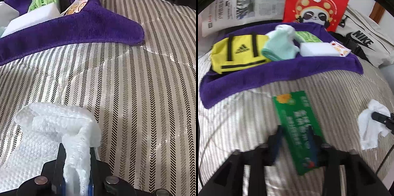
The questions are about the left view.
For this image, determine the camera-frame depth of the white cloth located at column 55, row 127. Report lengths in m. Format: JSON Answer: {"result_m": 0.125}
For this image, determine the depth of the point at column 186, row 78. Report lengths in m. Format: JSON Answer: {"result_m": 0.142}
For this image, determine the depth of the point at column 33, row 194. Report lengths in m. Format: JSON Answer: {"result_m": 0.062}
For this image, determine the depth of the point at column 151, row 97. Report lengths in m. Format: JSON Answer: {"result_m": 0.139}
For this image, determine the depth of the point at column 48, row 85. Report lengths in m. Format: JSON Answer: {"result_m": 0.170}
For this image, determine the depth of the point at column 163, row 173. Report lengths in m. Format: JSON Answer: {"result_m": 0.105}
